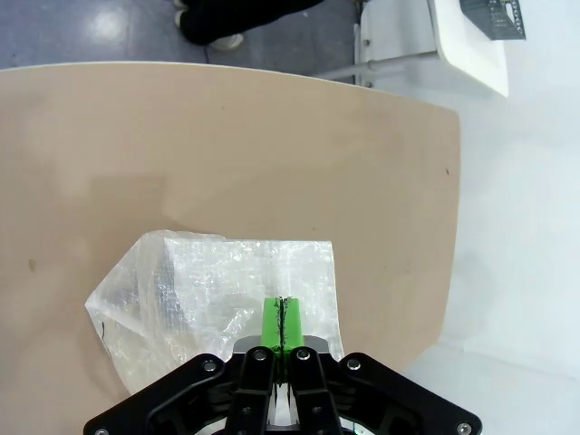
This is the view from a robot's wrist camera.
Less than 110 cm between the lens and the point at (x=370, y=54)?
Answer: No.
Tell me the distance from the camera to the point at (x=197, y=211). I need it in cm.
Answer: 34.9 cm.
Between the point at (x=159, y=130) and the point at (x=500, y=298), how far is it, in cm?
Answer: 146.9 cm.
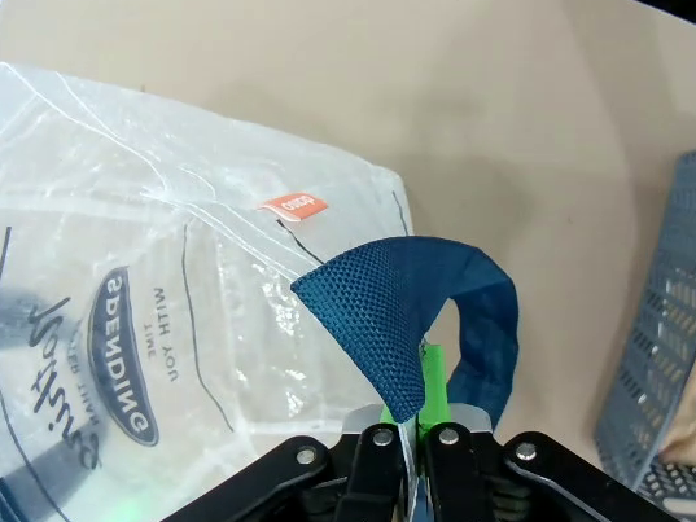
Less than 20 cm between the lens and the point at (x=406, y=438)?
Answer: Yes.
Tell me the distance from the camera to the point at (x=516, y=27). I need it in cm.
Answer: 35.5 cm.
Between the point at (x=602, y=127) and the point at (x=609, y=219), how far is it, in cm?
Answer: 7.7 cm.
